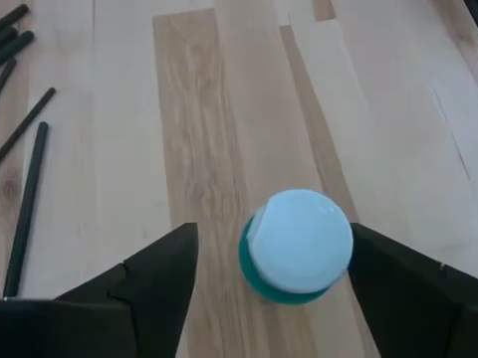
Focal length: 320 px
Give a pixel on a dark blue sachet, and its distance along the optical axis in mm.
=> Dark blue sachet not visible.
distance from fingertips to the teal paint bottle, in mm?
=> 28 millimeters.
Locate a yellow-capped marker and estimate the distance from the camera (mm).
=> No yellow-capped marker visible.
